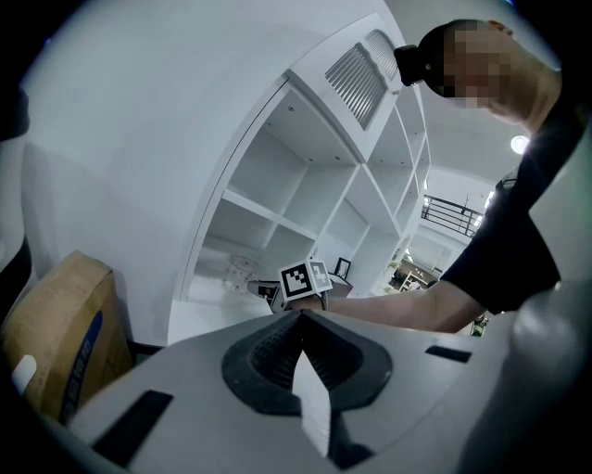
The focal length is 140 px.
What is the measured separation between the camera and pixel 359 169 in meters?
0.383

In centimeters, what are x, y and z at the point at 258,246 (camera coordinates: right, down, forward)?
(-15.4, 3.9, 57.0)

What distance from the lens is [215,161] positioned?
19.3 centimetres

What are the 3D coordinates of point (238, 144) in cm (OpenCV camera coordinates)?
(-9.5, -15.3, 19.7)

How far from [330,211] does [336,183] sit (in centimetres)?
9.1

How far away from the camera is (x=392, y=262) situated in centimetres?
148.1

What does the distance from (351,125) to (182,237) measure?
17.09 inches

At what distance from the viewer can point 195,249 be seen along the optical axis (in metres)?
0.227

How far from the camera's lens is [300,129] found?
31.6cm

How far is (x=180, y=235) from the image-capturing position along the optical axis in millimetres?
205

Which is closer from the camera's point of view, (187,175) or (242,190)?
(187,175)

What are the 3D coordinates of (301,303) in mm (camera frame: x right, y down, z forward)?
(10, 123, 242)

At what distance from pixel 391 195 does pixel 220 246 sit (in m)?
0.827

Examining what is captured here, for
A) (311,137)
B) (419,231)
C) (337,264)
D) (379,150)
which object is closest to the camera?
(311,137)

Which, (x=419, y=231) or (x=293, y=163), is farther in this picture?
(x=419, y=231)

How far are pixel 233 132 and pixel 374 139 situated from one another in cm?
37.5

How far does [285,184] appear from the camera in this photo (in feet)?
1.688

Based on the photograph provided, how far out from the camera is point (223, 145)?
0.618 feet

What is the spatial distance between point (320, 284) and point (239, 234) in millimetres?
381

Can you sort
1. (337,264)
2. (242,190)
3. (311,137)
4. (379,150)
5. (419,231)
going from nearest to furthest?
(311,137)
(242,190)
(379,150)
(337,264)
(419,231)

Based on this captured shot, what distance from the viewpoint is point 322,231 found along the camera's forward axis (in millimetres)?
378

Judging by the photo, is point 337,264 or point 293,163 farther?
point 337,264

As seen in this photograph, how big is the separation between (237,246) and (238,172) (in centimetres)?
26.6
